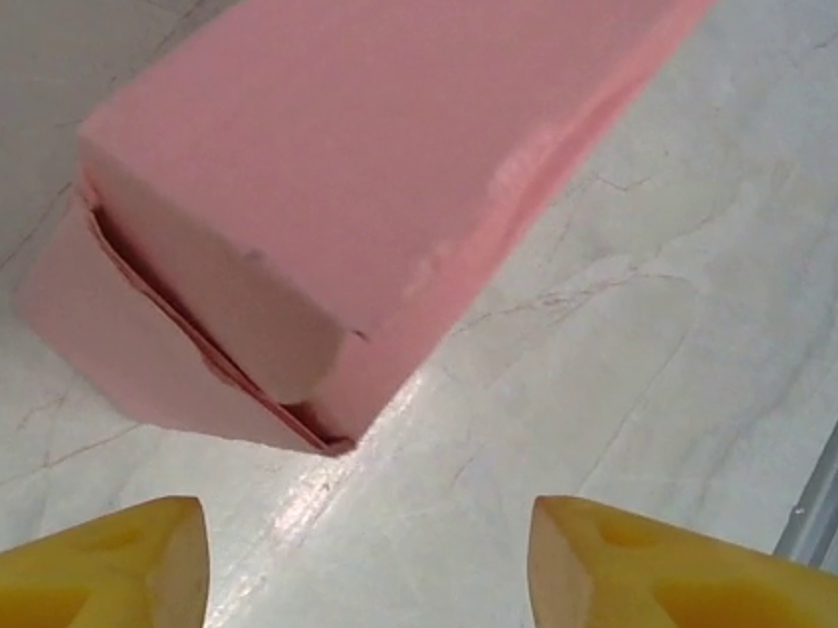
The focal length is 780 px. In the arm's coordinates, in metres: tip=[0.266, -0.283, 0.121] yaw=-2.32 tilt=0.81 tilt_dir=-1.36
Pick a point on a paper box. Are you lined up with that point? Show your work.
Paper box: at (413, 125)
Where the gripper would land if lowered vertically: (137, 468)
Offset right in the image: about -0.001 m
Offset up in the image: about 0.048 m
Image right, in the arm's axes = (cos(yaw), sin(yaw)) = (cos(-2.32), sin(-2.32)) = (-0.681, -0.732)
Image up, in the arm's axes = (-sin(yaw), cos(yaw)) = (0.732, -0.681)
Move = offset right * image right + offset up * image up = -0.001 * (-0.681, -0.732) + 0.048 * (0.732, -0.681) = (0.036, -0.032) m
Target = tip + move = (0.266, -0.283) + (0.036, -0.032) = (0.302, -0.315) m
Distance to move = sqrt(0.036^2 + (-0.032)^2) = 0.048 m
Lined up (within 0.02 m)? 0.048 >= 0.02, so no
